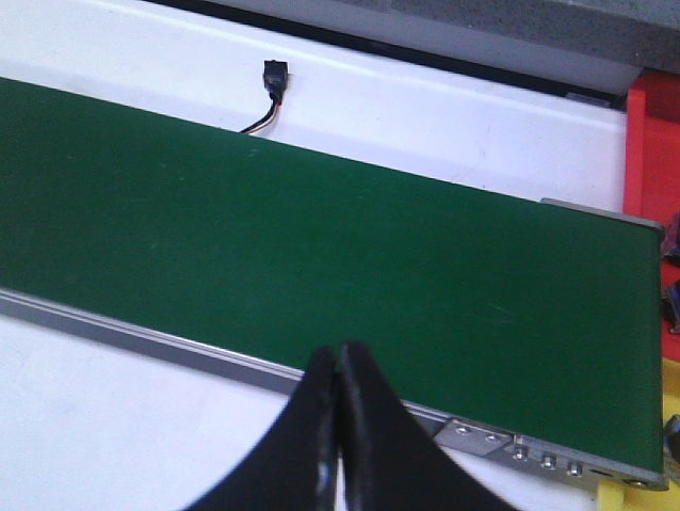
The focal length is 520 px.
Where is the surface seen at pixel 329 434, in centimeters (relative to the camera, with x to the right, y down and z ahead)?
(-0.2, 2.7, 8.1)

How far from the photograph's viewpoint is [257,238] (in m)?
0.324

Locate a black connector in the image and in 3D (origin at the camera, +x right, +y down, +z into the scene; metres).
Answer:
[275,76], at (-0.057, -0.157, 0.458)

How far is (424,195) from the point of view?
1.114ft

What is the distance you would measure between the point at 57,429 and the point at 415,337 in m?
0.235

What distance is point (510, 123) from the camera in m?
0.457

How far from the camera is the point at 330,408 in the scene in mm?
87

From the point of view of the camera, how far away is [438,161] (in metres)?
0.437

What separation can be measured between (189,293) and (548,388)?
20.7cm

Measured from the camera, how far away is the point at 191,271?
313mm

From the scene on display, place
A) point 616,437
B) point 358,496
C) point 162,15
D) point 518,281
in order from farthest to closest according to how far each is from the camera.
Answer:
point 162,15
point 518,281
point 616,437
point 358,496

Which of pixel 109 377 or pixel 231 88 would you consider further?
pixel 231 88

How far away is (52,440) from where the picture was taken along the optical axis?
336mm

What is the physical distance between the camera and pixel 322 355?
0.107 metres

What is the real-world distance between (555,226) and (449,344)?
10.6cm

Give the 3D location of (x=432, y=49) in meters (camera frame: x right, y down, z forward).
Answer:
(0.085, -0.189, 0.480)

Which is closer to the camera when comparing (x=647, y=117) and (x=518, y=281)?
(x=518, y=281)
